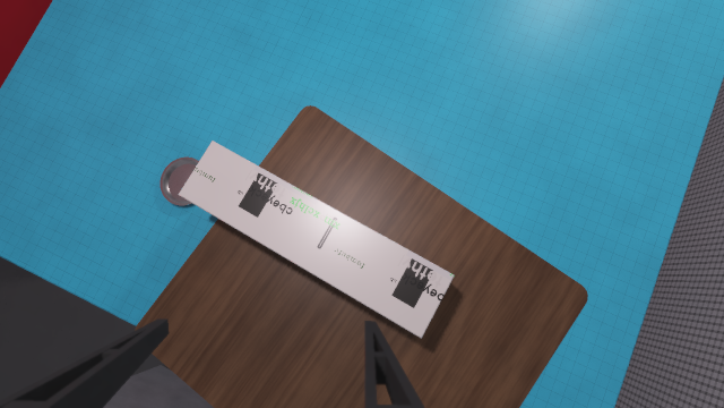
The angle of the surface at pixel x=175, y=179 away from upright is 89 degrees.
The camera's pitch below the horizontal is 79 degrees.
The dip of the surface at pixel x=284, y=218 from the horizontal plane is 0 degrees.
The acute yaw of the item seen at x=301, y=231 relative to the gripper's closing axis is 29 degrees.
